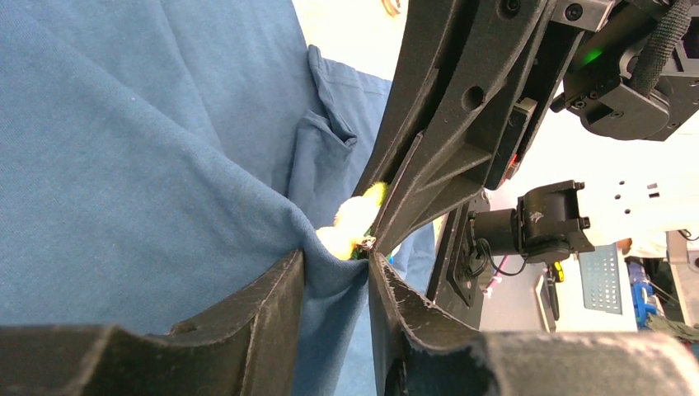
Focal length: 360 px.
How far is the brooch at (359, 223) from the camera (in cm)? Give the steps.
Real span ~ 3.3 cm
Edges: (330, 253), (383, 200)
Span in the image = sqrt((383 - 330)**2 + (253 - 200)**2) = 75 px
Depth = focal length * real span / span in the image = 360 * 3.3 / 75 = 15.8 cm
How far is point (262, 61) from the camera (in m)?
0.248
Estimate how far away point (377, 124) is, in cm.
36.0
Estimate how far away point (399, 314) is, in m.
0.081
